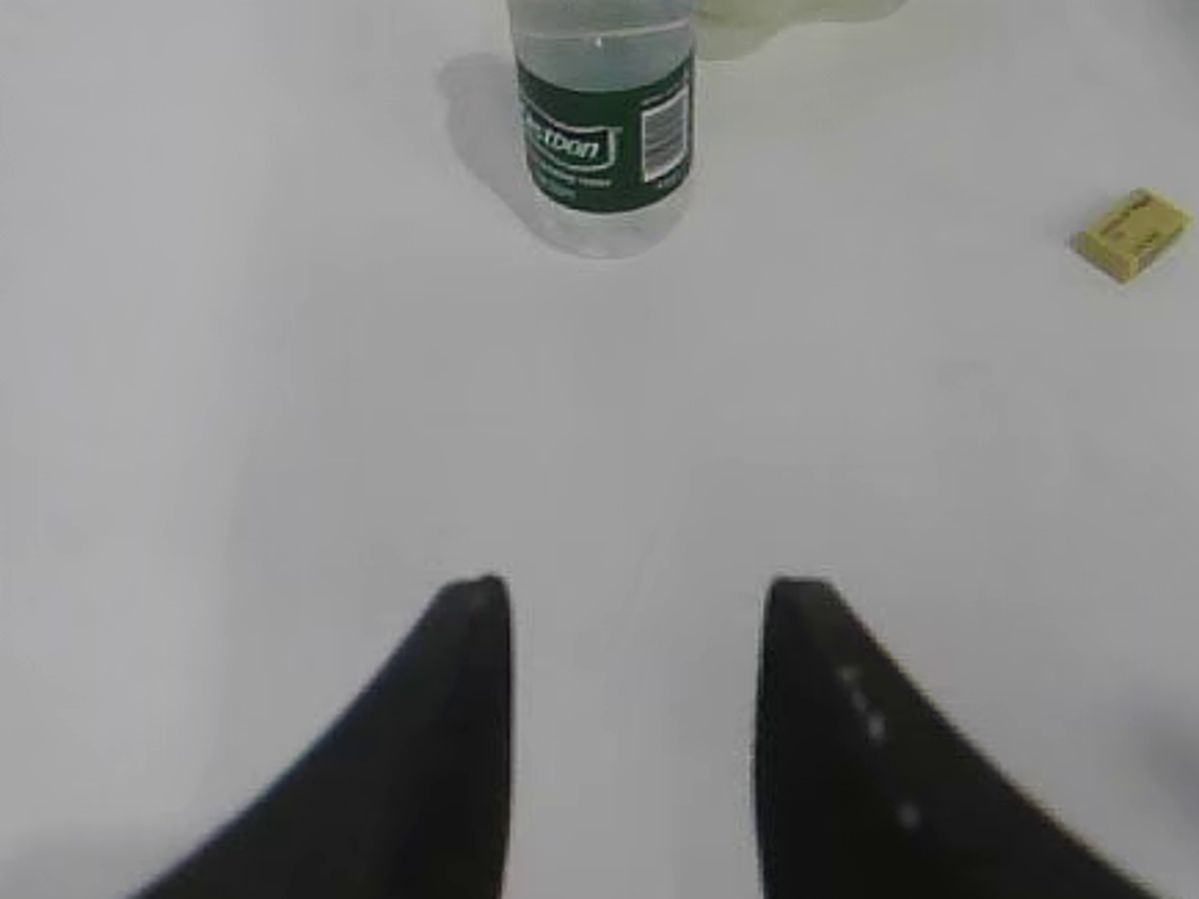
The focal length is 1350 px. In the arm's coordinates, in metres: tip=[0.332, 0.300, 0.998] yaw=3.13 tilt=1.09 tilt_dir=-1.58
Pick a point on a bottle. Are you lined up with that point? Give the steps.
Bottle: pixel (602, 34)
Spot straight below the gripper: below the picture
Error right in the picture ≈ -0.006 m
Error up in the picture ≈ 0.271 m
Picture right, in the arm's axes = (cos(yaw), sin(yaw)) = (cos(3.13), sin(3.13)) = (-1.000, 0.012)
Picture up, in the arm's axes = (-sin(yaw), cos(yaw)) = (-0.012, -1.000)
Move = error right × picture right + error up × picture up = -0.006 × (-1.000, 0.012) + 0.271 × (-0.012, -1.000) = (0.003, -0.271) m
New position = tip + move = (0.332, 0.300) + (0.003, -0.271) = (0.335, 0.029) m
Distance to move = √(0.003² + (-0.271)²) = 0.271 m
Lined up (within 0.02 m)? 0.271 ≥ 0.02, so no
